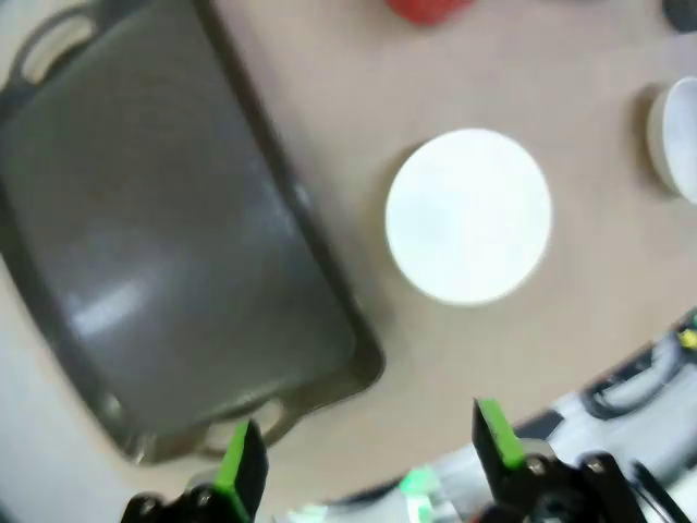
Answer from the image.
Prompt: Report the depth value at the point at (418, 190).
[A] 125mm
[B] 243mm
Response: B

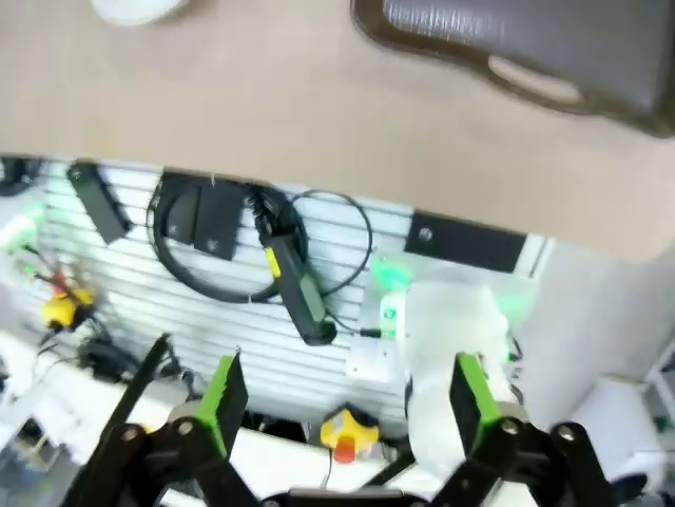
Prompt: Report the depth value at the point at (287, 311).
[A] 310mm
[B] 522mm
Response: B

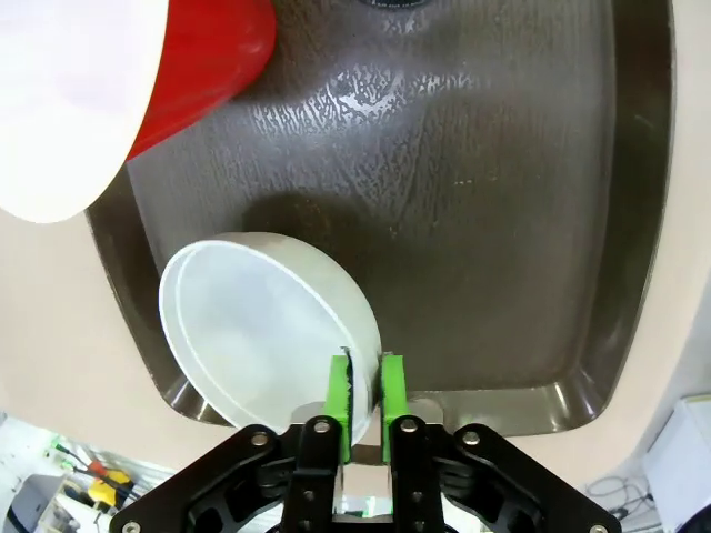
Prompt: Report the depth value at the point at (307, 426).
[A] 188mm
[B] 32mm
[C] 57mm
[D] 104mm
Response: D

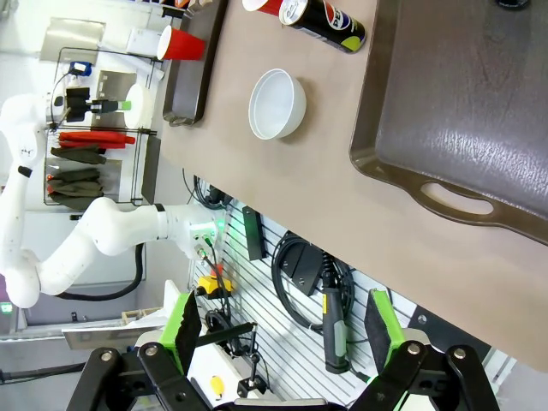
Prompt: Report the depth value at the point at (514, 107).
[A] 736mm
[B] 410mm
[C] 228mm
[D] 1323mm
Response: C

